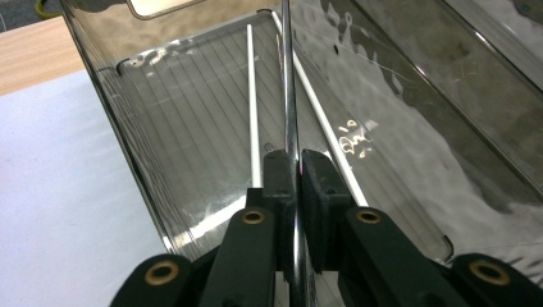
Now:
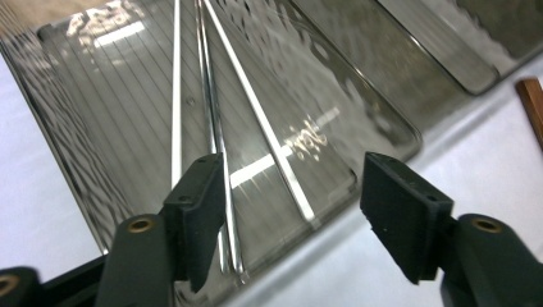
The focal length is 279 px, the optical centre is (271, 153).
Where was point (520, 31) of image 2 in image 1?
out of view
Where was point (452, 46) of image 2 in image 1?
out of view
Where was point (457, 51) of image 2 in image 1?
out of view
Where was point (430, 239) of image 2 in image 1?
on the gripper
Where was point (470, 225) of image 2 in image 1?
on the gripper
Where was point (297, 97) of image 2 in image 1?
[382, 147]
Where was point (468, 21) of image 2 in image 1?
out of view
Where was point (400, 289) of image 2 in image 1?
out of view
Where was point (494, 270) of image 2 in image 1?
on the gripper
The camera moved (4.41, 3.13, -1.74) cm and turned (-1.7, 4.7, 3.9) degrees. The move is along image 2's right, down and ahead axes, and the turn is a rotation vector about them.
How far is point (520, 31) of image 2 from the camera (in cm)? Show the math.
Match in image 1: out of view, so can't triangulate
Depth ≈ 30.2 cm
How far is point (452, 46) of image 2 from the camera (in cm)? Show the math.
Match in image 1: out of view, so can't triangulate
Depth ≈ 28.1 cm
